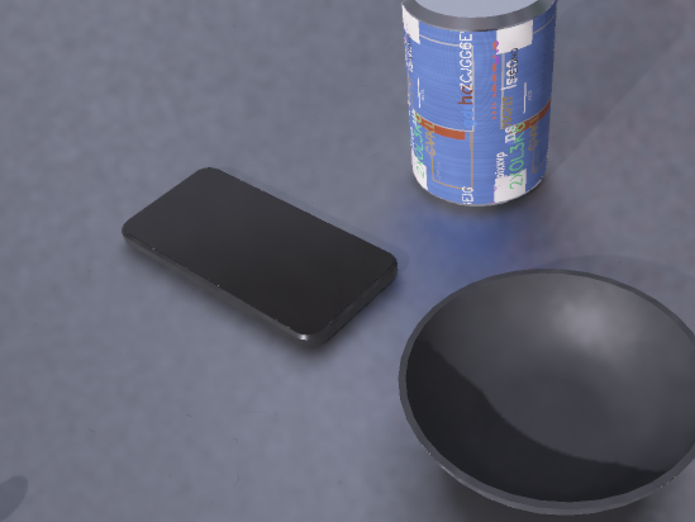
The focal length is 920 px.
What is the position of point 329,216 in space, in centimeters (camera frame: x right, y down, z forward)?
(-1.0, -2.4, 50.0)

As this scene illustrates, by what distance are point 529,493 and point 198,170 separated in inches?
11.31

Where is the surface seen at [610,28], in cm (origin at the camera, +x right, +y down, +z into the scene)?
(17.4, -15.3, 61.2)

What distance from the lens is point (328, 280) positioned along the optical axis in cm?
45.1

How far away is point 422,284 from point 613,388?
0.357ft

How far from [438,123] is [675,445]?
197 millimetres

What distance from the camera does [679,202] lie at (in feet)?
1.572

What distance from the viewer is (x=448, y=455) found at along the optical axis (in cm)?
35.7

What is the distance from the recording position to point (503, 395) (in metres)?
0.393

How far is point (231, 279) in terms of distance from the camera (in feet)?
1.504

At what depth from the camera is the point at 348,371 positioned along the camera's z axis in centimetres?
41.7

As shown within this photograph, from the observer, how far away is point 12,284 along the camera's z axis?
48.5cm

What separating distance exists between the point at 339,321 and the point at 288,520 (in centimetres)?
10.5

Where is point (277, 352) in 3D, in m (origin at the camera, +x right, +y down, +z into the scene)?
(-0.033, 0.043, 0.430)

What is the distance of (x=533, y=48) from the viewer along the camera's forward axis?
1.421ft

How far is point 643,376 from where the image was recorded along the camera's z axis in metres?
0.383
